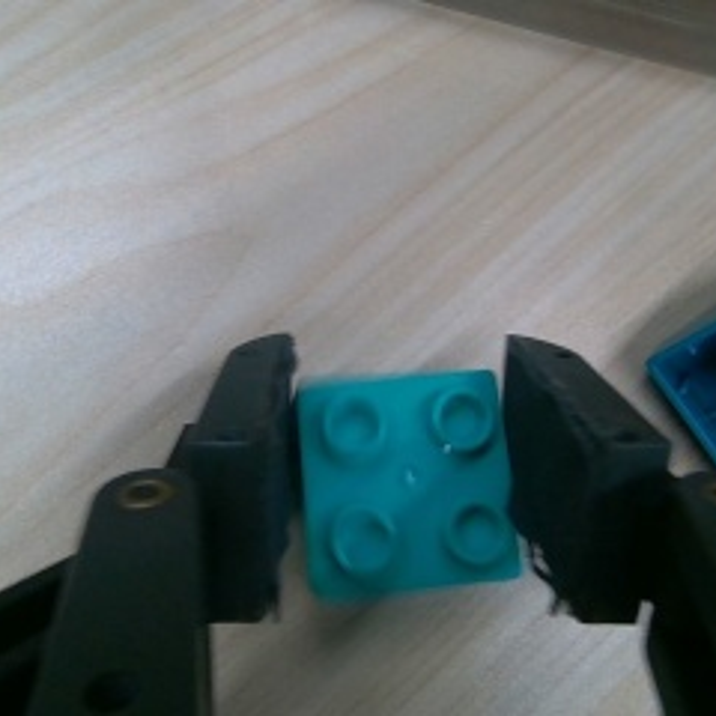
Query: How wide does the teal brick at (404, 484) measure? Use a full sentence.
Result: A gripper closing on the teal brick at (404, 484) needs an opening of about 2.8 centimeters.
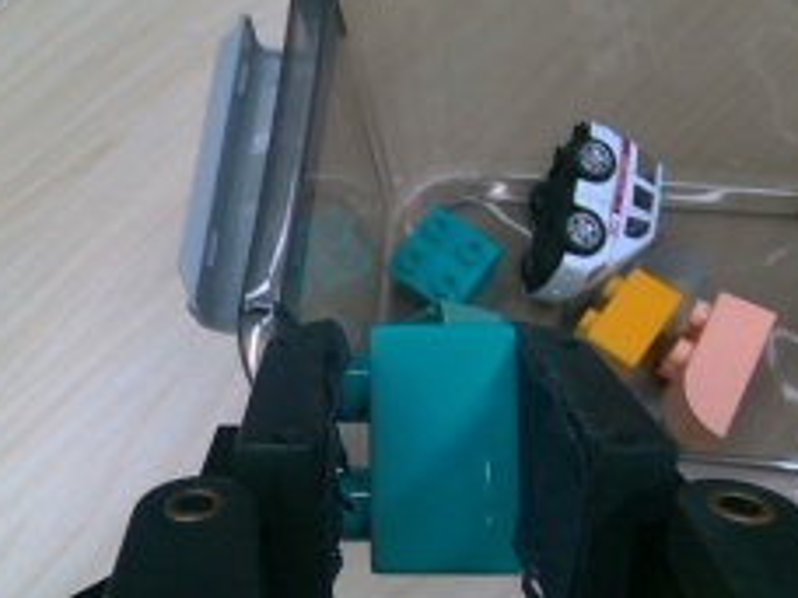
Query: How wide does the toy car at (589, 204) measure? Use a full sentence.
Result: A gripper closing on the toy car at (589, 204) needs an opening of about 4.9 centimeters.
